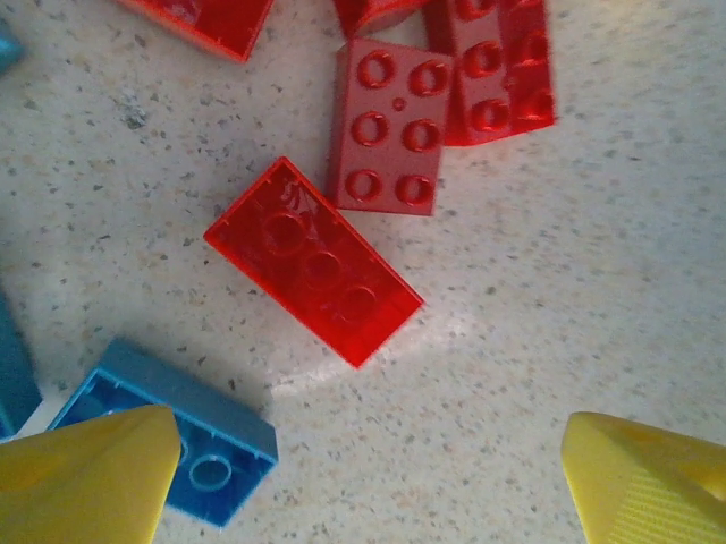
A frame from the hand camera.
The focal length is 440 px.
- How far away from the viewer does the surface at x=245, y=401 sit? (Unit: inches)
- approx. 6.4 in
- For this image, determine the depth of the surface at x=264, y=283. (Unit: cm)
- approx. 12.8 cm
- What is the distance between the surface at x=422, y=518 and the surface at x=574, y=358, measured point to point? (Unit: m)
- approx. 0.099 m
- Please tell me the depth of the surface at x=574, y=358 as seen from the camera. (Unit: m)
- approx. 0.195 m
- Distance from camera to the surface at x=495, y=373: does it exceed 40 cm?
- no
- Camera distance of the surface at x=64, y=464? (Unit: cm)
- approx. 6.8 cm
